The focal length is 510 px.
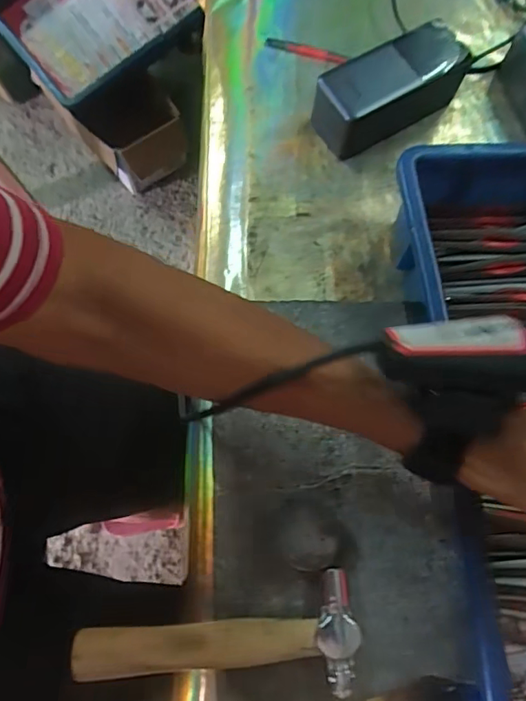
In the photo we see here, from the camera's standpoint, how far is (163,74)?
98.7 centimetres

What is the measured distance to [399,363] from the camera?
0.704ft

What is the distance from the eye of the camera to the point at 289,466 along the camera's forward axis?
31.6 cm

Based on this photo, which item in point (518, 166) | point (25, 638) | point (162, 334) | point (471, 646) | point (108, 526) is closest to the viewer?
point (162, 334)

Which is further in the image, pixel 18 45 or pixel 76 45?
pixel 76 45

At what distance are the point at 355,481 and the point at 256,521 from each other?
6.5cm

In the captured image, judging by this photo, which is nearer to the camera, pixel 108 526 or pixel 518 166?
pixel 518 166

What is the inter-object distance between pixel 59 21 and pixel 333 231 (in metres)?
0.82

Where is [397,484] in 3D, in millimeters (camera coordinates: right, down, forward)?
(82, 82, 315)

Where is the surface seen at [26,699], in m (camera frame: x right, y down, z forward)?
(-0.201, 0.297, 0.437)

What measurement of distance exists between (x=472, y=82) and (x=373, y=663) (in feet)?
1.57

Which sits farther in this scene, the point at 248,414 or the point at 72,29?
the point at 72,29

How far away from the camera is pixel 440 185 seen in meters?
0.39

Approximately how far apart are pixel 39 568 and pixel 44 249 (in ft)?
1.06

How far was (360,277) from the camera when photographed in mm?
416

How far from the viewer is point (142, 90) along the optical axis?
0.90 meters

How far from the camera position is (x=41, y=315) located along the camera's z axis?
0.731ft

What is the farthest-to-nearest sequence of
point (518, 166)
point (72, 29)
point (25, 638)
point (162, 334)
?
point (72, 29) > point (25, 638) > point (518, 166) > point (162, 334)

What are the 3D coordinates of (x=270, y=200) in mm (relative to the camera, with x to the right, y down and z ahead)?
(7, -127, 433)

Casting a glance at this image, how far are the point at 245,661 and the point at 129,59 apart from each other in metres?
0.95

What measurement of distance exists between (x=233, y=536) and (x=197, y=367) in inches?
4.67

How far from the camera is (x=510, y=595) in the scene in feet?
1.10

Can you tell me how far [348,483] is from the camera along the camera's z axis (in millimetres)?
315
